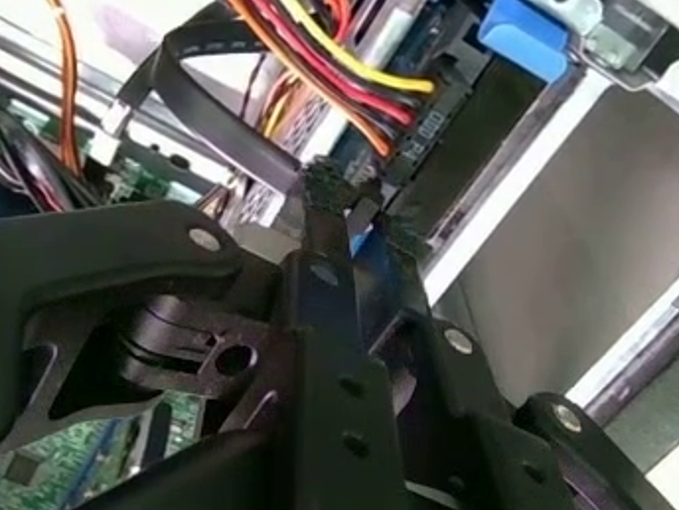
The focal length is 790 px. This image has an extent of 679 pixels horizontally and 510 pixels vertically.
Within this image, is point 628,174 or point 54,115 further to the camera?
point 54,115

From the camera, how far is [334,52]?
154mm

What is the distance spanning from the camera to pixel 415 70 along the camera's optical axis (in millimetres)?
163

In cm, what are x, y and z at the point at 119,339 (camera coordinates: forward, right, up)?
(10.5, -3.0, -1.2)

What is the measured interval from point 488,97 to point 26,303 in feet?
0.36

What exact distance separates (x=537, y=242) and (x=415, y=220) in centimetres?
11.2

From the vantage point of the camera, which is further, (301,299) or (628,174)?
(628,174)

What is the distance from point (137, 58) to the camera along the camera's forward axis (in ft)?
1.00

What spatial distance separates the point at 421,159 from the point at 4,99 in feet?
0.51

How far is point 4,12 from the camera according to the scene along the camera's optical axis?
0.961 feet

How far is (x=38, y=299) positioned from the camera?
0.08 meters

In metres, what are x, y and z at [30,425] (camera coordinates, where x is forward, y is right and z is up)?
(0.097, -0.040, -0.022)

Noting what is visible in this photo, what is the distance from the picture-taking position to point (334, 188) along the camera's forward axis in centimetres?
15.3

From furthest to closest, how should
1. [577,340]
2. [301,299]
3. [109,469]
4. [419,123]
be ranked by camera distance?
[109,469] > [577,340] > [419,123] > [301,299]

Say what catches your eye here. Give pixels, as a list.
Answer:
- flat black disk wire (200,107)

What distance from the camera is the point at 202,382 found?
112 mm

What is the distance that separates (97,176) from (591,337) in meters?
0.17

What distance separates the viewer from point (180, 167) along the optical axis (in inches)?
12.61
